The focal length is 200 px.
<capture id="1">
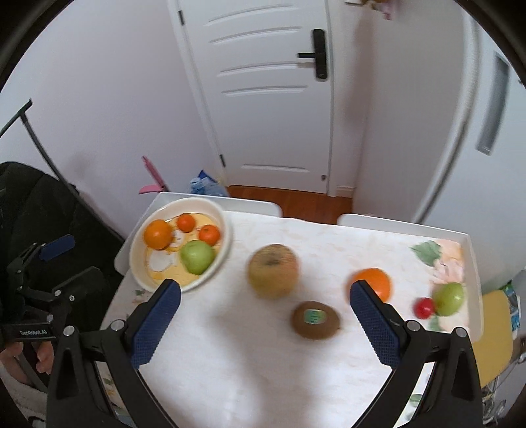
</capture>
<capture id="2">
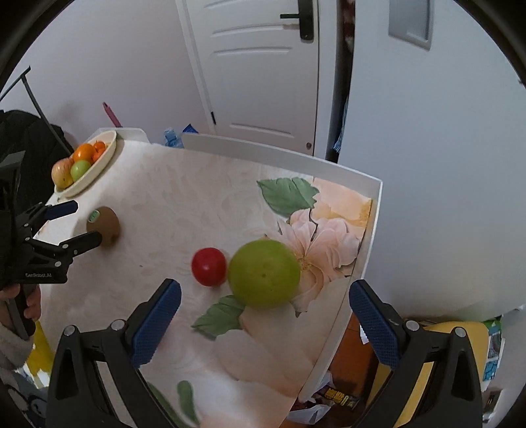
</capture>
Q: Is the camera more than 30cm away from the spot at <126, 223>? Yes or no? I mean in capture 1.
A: Yes.
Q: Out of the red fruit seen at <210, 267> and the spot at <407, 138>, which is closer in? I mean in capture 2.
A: The red fruit seen at <210, 267>.
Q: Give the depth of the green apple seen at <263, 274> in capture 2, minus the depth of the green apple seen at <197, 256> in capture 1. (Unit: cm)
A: -15.3cm.
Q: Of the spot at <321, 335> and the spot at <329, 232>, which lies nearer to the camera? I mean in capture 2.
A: The spot at <321, 335>.
